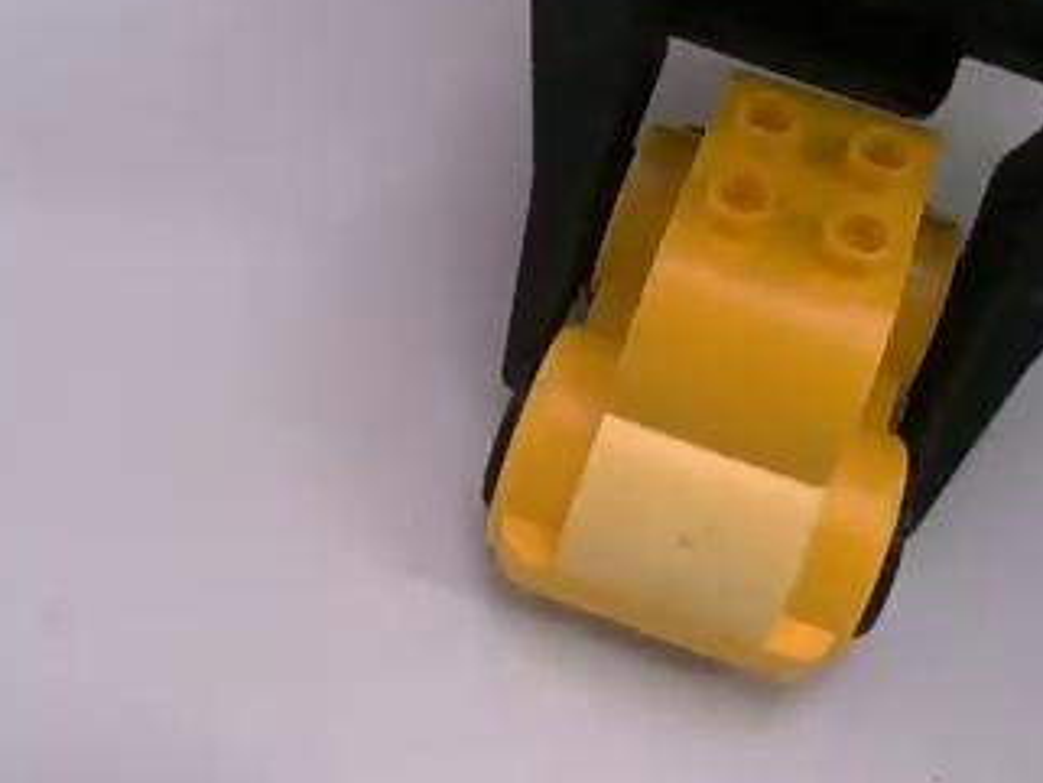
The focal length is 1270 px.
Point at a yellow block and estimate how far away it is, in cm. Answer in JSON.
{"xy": [703, 472], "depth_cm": 17.2}
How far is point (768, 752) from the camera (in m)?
0.19
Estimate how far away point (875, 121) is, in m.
0.18
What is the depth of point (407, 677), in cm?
19.2
